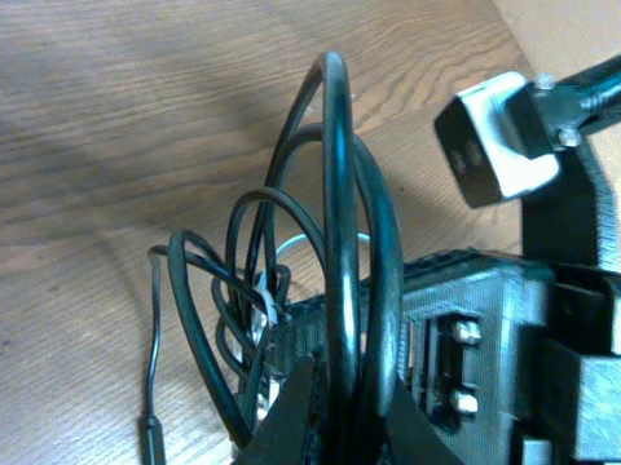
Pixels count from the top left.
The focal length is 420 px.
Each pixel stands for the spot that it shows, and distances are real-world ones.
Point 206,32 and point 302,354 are 36.5 centimeters apart.
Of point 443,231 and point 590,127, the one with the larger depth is point 443,231.
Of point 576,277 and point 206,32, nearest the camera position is point 576,277.
